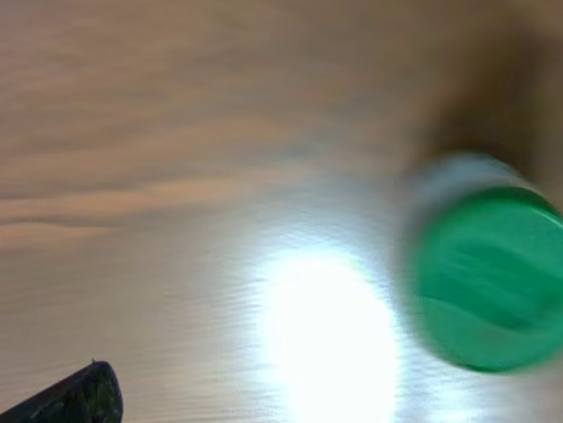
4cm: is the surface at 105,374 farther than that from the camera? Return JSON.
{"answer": true}

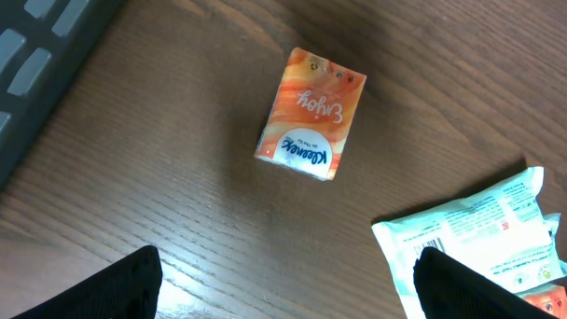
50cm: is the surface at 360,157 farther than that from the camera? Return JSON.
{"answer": false}

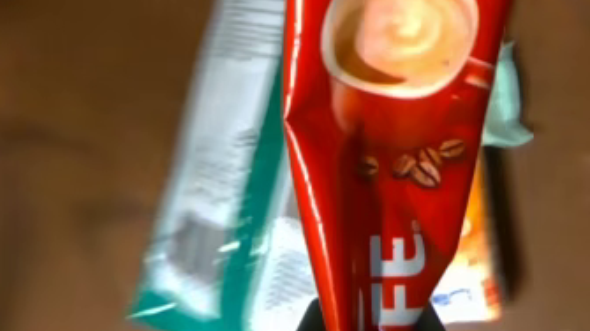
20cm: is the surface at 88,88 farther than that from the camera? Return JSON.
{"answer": true}

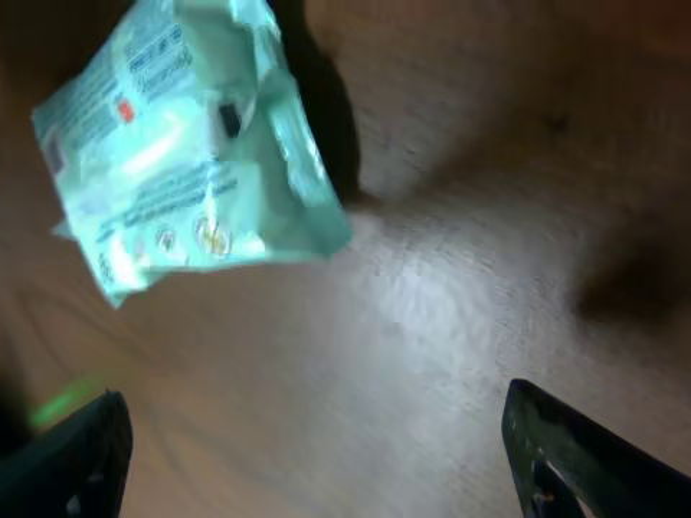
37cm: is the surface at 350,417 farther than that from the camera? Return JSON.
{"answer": false}

